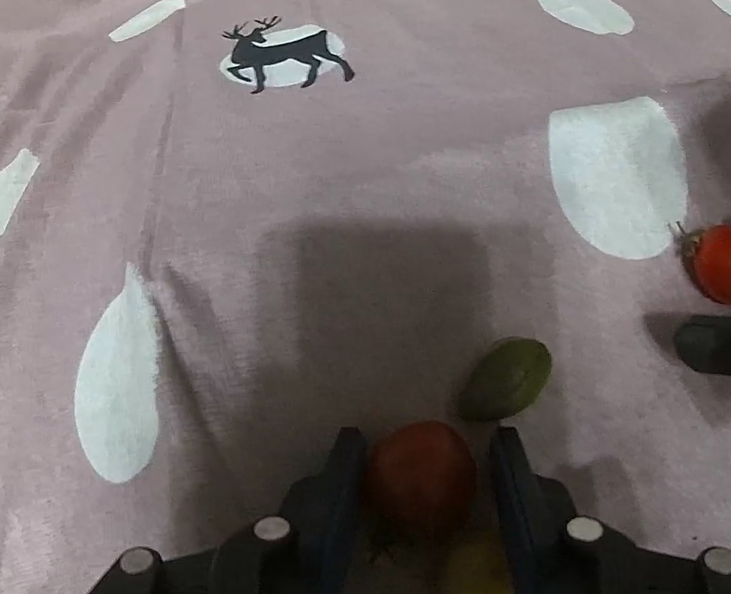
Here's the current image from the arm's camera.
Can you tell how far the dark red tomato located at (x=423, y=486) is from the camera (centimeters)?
About 9.6 centimetres.
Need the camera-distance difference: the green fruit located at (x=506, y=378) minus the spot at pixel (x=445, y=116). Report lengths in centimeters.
About -6.7 centimetres.
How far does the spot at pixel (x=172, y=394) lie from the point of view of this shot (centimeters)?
About 11.0 centimetres.
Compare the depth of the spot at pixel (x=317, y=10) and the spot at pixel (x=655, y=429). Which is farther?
The spot at pixel (x=317, y=10).
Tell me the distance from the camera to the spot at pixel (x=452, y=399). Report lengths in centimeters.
About 12.6 centimetres.
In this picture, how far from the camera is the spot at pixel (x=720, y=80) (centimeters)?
About 15.5 centimetres.
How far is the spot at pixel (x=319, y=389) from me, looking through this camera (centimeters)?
About 12.5 centimetres.
